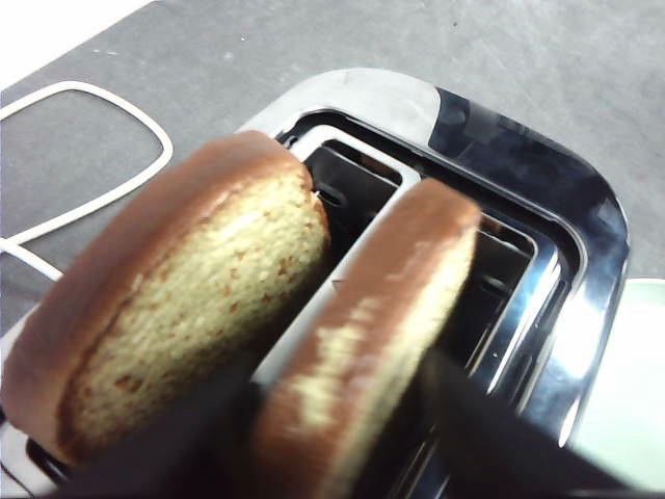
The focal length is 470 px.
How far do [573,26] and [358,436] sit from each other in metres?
0.622

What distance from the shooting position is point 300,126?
193mm

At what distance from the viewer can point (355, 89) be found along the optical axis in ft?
0.676

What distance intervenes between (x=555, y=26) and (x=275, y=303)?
0.557m

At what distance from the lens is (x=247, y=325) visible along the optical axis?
16.0 cm

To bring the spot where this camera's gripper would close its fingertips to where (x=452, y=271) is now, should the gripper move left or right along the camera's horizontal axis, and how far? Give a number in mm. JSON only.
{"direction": "right", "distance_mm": 27}

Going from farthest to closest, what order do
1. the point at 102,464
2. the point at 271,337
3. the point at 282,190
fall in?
the point at 271,337, the point at 282,190, the point at 102,464

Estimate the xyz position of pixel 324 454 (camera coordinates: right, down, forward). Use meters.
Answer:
(-0.003, 0.037, 0.086)

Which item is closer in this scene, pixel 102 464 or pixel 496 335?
pixel 102 464

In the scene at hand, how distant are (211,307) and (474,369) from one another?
0.080 metres

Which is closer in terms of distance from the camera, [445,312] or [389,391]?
[389,391]

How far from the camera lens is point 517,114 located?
476mm

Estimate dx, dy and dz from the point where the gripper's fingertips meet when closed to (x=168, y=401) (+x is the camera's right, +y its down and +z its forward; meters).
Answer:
(-0.051, 0.015, 0.015)

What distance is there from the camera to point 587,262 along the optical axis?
0.533ft

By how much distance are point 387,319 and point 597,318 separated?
92 millimetres

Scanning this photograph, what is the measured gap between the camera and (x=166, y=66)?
0.496 metres

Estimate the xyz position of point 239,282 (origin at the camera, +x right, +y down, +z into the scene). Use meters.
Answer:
(-0.031, 0.010, 0.143)

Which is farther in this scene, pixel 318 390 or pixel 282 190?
pixel 282 190

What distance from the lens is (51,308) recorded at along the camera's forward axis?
105mm

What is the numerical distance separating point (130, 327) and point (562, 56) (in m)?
0.564

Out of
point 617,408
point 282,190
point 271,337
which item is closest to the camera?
point 282,190

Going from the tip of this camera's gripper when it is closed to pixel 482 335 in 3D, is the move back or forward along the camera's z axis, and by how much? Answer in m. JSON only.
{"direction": "forward", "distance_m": 0.028}

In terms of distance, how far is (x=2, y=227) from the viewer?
38.0cm

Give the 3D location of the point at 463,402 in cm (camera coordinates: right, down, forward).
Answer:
(2.4, 2.9, 9.0)

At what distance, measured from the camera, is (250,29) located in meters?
0.536

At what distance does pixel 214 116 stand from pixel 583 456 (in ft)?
1.473

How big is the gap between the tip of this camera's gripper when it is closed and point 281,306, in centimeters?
5.6
